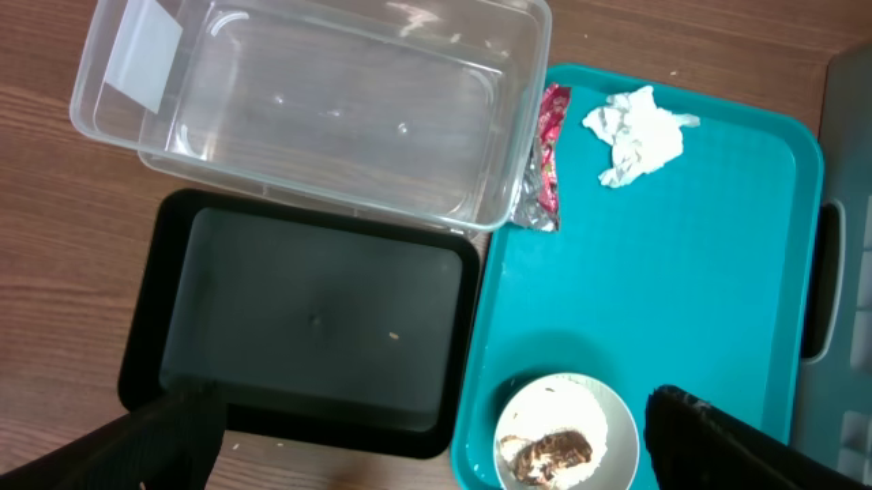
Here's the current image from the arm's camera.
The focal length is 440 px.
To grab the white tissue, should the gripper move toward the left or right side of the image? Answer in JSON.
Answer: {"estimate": "right"}
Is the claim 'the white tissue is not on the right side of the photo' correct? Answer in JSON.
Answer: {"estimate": "no"}
